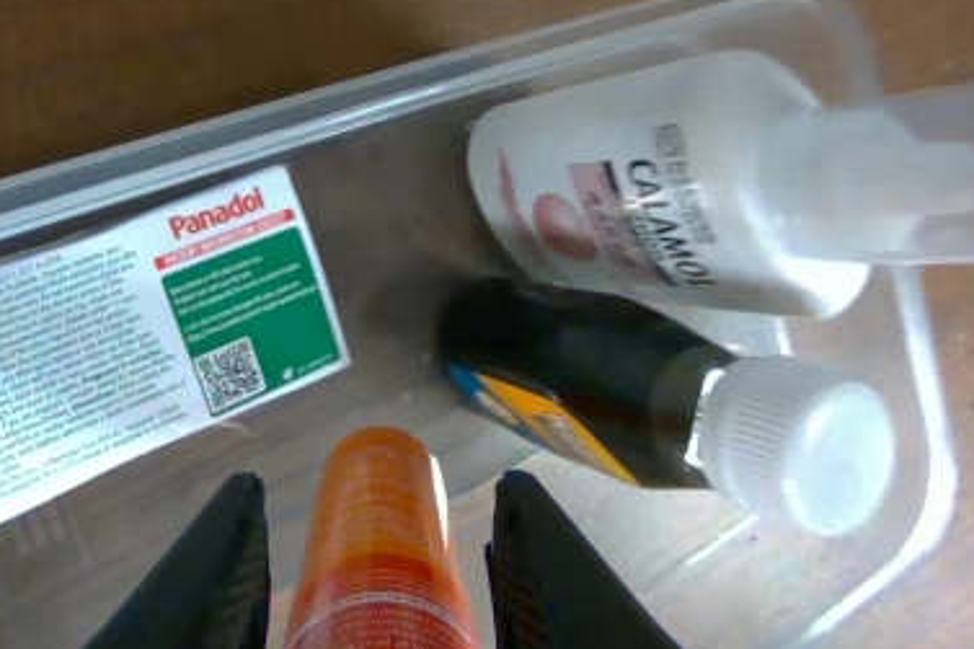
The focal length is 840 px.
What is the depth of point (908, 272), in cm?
18.3
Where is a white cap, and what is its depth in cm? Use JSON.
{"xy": [797, 422], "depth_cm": 14.7}
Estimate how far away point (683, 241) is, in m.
0.180
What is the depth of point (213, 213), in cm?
18.7
